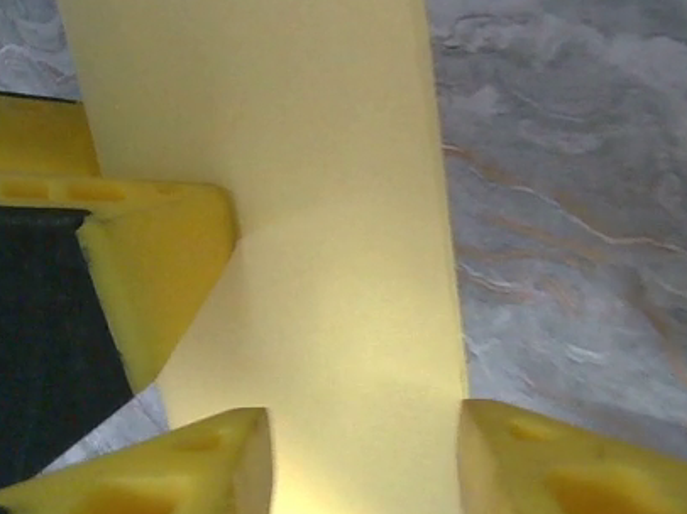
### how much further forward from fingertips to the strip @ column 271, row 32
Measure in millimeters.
55 mm.

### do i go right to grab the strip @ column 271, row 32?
No.

